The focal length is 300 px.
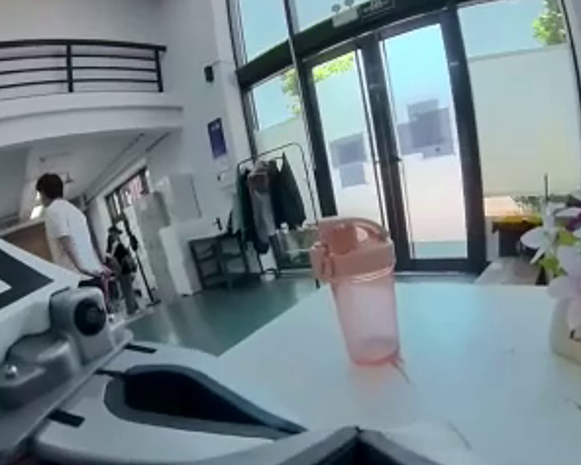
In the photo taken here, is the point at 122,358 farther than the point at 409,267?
No

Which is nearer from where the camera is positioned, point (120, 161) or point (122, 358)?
point (122, 358)

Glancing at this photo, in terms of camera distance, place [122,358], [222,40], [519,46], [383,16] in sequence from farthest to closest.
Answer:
[222,40] > [383,16] > [519,46] > [122,358]

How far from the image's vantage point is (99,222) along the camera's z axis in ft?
17.68

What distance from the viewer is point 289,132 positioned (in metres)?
3.37

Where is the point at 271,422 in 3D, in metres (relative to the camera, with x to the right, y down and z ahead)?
(-0.011, 0.077, 0.108)

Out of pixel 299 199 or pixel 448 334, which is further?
pixel 299 199

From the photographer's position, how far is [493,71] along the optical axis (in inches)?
77.92

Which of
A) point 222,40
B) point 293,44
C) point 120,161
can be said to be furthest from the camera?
point 120,161

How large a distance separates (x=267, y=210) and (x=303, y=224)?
415 mm

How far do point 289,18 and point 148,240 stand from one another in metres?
3.51

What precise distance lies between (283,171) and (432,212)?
1.54 meters

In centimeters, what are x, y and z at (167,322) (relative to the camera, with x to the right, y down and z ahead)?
(-143.0, 97.8, 331.0)

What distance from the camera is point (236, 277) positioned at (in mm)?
3992

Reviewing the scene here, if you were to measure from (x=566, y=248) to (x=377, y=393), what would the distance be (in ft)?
0.80

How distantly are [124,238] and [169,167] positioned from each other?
1462mm

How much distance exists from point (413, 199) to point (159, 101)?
3437 mm

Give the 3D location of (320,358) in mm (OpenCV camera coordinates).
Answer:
(38, 175, 392)

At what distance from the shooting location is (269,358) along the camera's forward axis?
0.43 metres

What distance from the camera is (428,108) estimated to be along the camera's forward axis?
240.4cm

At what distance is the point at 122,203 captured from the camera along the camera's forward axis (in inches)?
213.53

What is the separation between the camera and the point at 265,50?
10.939 feet

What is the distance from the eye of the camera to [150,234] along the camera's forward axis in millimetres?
4544
